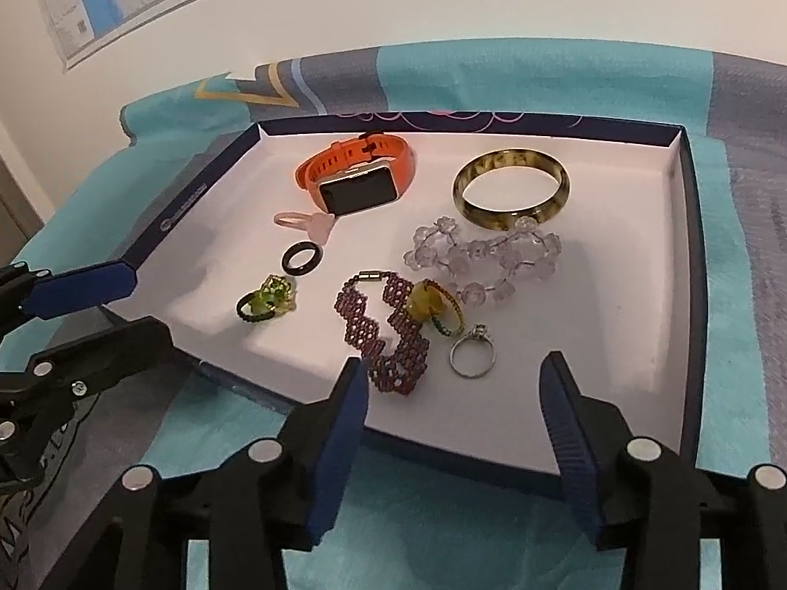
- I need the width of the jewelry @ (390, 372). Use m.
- 0.032 metres
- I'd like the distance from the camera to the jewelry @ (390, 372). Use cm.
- 16.9 centimetres
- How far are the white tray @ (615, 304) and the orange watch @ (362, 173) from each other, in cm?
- 14.4 centimetres
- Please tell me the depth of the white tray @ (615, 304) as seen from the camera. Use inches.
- 6.9 inches
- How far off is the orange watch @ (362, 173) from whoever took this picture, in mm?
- 232 millimetres
